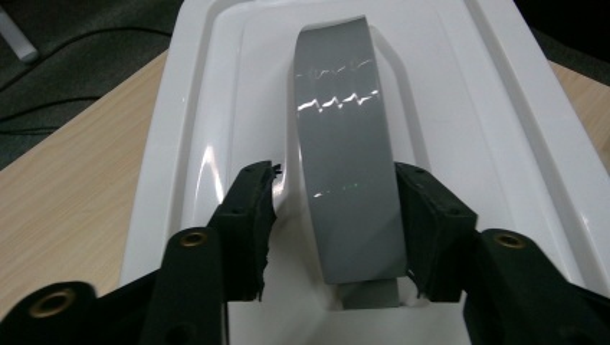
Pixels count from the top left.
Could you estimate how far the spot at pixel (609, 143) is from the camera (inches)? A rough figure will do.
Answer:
approximately 10 inches
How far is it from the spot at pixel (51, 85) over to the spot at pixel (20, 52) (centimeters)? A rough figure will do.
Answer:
approximately 21 centimeters
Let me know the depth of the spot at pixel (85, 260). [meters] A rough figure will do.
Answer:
approximately 0.24 meters
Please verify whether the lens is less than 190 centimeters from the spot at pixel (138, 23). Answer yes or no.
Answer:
yes
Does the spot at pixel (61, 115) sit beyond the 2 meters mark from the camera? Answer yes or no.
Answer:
no
